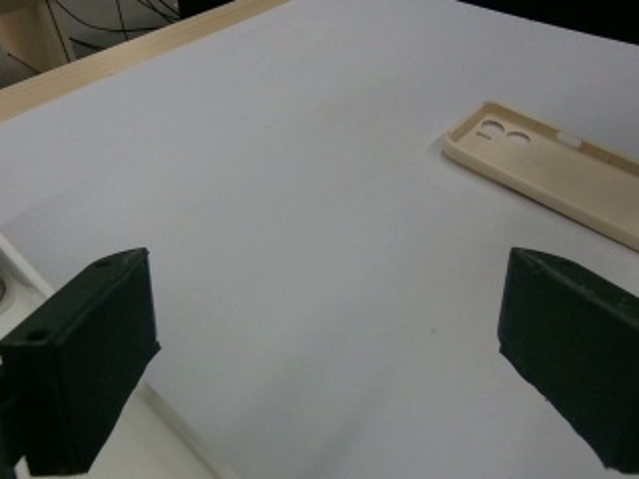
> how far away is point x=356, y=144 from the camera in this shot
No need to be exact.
Close to 34cm.
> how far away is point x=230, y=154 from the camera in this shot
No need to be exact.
Close to 32cm.
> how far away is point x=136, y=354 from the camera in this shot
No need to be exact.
Close to 9cm.
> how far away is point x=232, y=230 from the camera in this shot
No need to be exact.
Close to 27cm.
